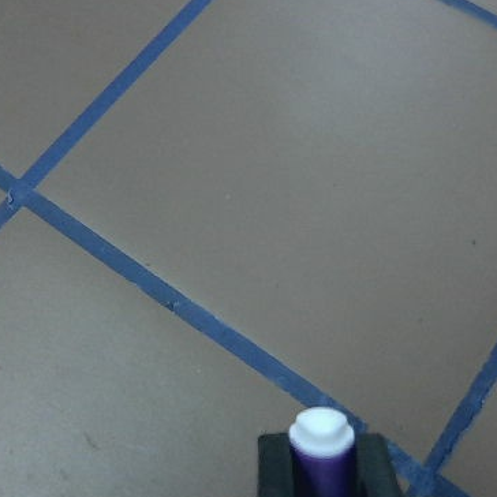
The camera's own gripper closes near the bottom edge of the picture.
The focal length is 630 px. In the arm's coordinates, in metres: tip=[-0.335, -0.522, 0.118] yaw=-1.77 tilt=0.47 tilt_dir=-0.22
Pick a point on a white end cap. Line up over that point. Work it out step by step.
White end cap: pixel (320, 434)
Going straight down, the gripper lands at: (320, 473)
Gap right in the image ≈ -0.002 m
Gap up in the image ≈ 0.008 m
Image right, in the arm's axes = (cos(yaw), sin(yaw)) = (cos(-1.77), sin(-1.77)) = (-0.198, -0.980)
Image up, in the arm's axes = (-sin(yaw), cos(yaw)) = (0.980, -0.198)
Move = gap right * image right + gap up * image up = -0.002 * (-0.198, -0.980) + 0.008 * (0.980, -0.198) = (0.008, 0.000) m
Goal = tip + move = (-0.335, -0.522) + (0.008, 0.000) = (-0.327, -0.522) m
Distance to move = sqrt(0.008^2 + 0.000^2) = 0.008 m
Lined up before moving (within 0.02 m)? 0.008 < 0.02, so yes
